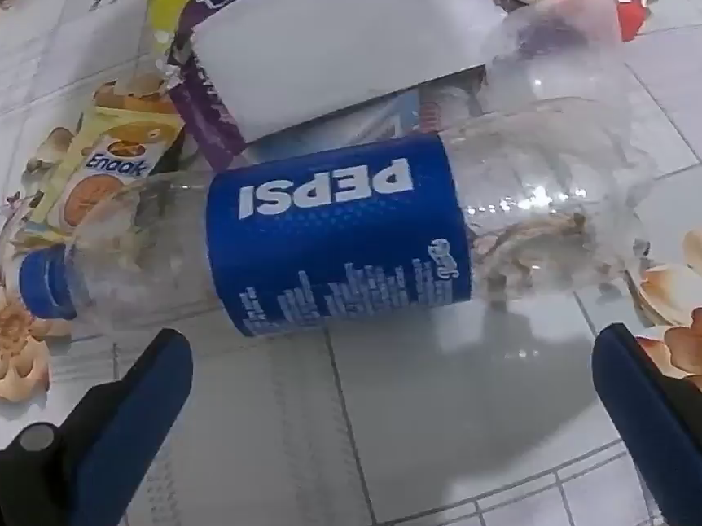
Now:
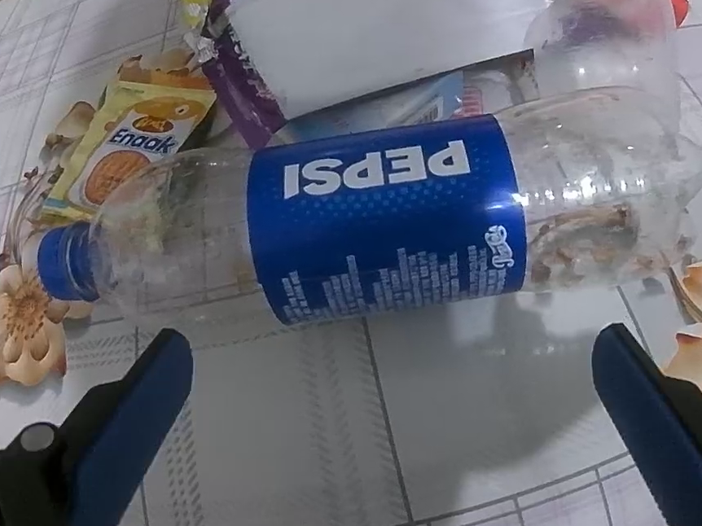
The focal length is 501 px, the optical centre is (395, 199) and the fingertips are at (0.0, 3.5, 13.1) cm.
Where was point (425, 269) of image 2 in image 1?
[373, 281]
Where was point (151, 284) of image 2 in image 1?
[125, 302]
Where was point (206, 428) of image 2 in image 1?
[182, 438]
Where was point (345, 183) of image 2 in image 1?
[295, 203]
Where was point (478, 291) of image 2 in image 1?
[428, 301]
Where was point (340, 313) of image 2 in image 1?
[299, 325]
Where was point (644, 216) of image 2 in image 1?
[599, 223]
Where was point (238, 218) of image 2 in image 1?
[200, 238]
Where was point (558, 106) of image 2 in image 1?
[510, 119]
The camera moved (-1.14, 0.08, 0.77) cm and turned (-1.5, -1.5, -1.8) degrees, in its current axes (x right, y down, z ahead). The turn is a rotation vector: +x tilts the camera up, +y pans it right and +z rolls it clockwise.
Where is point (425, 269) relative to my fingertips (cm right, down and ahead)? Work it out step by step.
In image 1: (373, 281)
Lens distortion: small
Without the rotation = (373, 281) rotated by (1.5, 1.5, 1.8) degrees = (384, 267)
Shift in x = 384 - 425 = -41 px
Pixels from centre = 384 - 395 = -11 px
Depth = (focal length * move right - pixels from centre * move ahead) / shift = (501 * (-1.14) - (-11) * 0.77) / (-41) = (-571.14 - (-8.47)) / (-41) = -562.67 / (-41) = 13.7 cm
Right of the camera = (x - centre x) * depth / focal length = (425 - 395) * 13.7 / 501 = 0.8 cm
Down from the camera = (y - centre y) * depth / focal length = (269 - 199) * 13.7 / 501 = 1.9 cm
Offset = (right, down, depth) - fingertips = (0.8, 1.9, 13.7) - (0.0, 3.5, 13.1) = (0.8, -1.6, 0.6) cm
Is that point where the fingertips would close? maybe
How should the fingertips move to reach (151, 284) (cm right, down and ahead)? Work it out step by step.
In image 1: (125, 302)
Lens distortion: too large to triangulate
Depth ≈ 14.7 cm
Right of the camera ≈ -7.9 cm
Down from the camera ≈ 2.8 cm
Offset = (right, down, depth) - fingertips = (-7.9, 2.8, 14.7) - (0.0, 3.5, 13.1) = (-7.9, -0.7, 1.6) cm
Is that point where the fingertips would close? no
